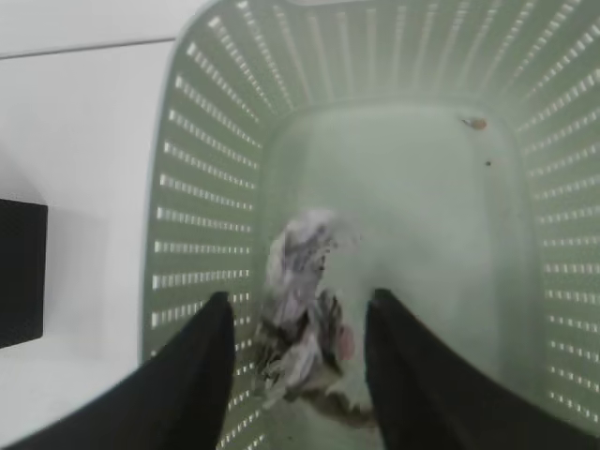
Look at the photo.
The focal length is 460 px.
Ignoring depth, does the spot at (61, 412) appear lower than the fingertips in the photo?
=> Yes
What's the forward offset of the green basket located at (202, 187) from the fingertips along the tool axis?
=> 0.068 meters
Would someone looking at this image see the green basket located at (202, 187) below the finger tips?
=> No
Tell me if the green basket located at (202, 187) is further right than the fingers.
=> No
